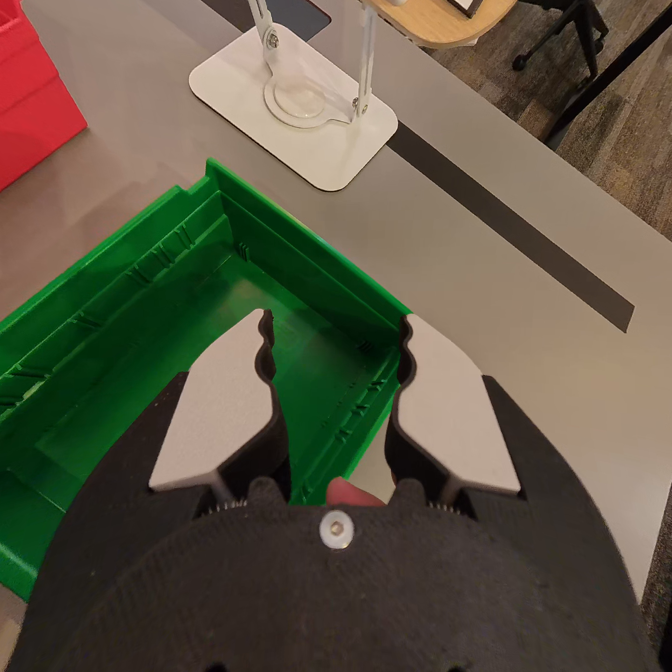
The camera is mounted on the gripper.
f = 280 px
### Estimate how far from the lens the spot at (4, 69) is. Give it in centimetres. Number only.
21.9

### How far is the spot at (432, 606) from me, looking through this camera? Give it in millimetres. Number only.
41

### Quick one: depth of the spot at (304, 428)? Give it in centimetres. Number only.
27.1

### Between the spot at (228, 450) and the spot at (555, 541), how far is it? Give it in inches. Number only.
2.7

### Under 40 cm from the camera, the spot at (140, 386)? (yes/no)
yes

